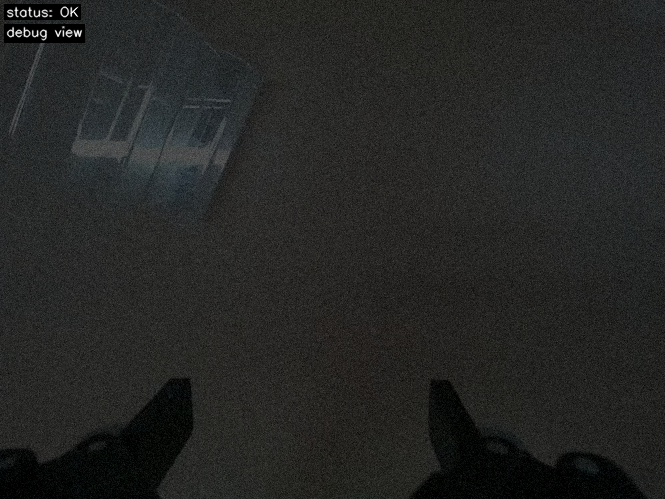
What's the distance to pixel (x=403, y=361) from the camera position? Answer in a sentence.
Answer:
By my estimate, pixel (x=403, y=361) is 0.655 meters from the camera.
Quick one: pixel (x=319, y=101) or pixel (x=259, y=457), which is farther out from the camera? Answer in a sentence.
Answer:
Between pixel (x=259, y=457) and pixel (x=319, y=101), the greater distance from the camera belongs to pixel (x=259, y=457).
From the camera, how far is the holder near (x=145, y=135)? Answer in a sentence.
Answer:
The picture puts the holder near (x=145, y=135) at a depth of 0.600 meters.
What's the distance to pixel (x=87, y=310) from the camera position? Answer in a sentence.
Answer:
The picture puts pixel (x=87, y=310) at a depth of 0.650 meters.
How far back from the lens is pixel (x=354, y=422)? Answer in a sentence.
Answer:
Pixel (x=354, y=422) appears at a camera distance of 0.673 meters.
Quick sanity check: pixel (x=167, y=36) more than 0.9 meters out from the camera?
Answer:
nope
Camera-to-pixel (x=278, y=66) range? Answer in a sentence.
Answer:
From the viewpoint of this photo, pixel (x=278, y=66) is 0.586 meters away.
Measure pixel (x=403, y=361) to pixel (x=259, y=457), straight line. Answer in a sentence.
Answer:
The estimated distance from pixel (x=259, y=457) to pixel (x=403, y=361) is 0.300 meters.
